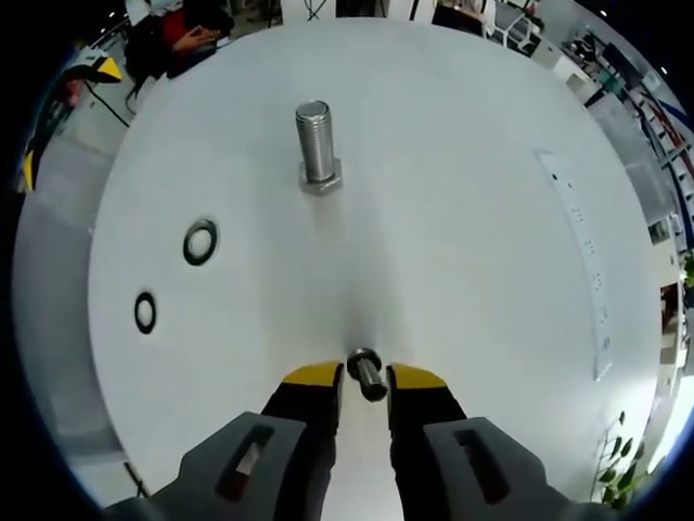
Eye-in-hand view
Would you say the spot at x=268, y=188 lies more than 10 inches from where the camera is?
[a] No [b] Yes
[a] No
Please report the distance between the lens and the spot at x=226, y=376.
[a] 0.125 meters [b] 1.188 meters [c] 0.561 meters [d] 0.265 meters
[a] 0.125 meters
